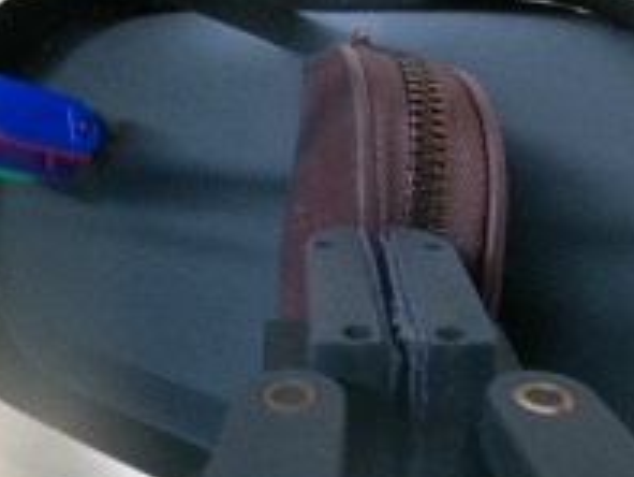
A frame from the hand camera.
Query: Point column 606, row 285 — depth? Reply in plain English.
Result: Point column 606, row 285 is at a depth of 0.171 meters.
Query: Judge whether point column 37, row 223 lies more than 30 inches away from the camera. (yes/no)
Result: no
